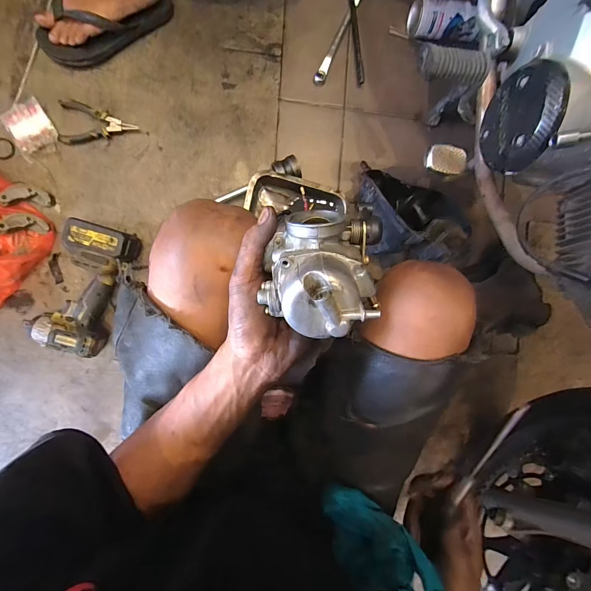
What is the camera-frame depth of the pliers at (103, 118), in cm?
64.1
